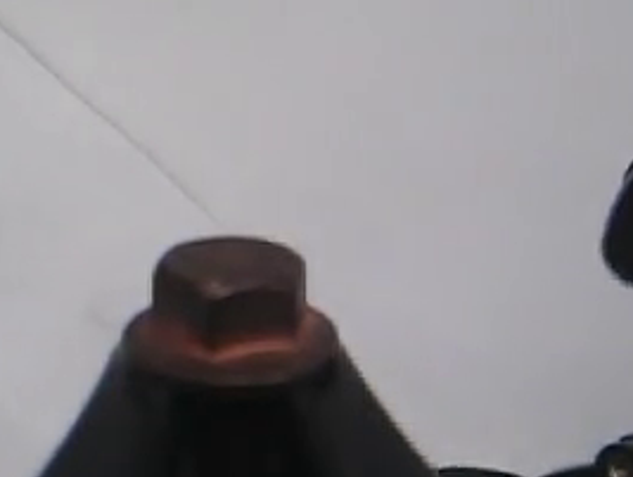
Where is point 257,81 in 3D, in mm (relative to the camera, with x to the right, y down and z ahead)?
(-35, -94, 697)

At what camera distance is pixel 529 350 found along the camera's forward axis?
0.683m

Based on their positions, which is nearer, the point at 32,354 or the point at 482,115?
the point at 32,354

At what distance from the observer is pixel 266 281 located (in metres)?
0.105

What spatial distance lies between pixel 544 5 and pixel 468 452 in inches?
10.56

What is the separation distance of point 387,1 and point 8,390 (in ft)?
0.955

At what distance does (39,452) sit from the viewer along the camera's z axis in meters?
0.534

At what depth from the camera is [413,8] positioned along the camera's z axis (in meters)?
0.644

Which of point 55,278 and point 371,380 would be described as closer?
point 55,278

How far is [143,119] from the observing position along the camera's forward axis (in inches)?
29.05

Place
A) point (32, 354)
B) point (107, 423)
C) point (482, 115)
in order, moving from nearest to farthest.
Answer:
point (107, 423) → point (32, 354) → point (482, 115)

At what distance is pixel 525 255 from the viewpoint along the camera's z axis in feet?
2.180

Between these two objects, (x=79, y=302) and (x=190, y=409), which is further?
(x=79, y=302)

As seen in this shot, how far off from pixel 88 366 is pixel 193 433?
1.650 ft

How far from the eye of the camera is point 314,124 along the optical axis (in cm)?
69.2

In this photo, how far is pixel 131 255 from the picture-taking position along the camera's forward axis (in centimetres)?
67.8

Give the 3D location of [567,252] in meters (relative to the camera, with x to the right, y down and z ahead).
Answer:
(0.135, 0.006, 0.654)

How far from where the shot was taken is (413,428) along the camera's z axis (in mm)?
731

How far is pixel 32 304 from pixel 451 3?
0.901 feet

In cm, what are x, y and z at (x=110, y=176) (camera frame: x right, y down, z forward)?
(-12.8, -3.8, 71.9)

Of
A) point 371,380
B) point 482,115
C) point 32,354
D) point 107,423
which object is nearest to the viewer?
point 107,423

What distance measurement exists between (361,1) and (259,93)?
88 millimetres

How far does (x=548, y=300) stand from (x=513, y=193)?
0.203ft
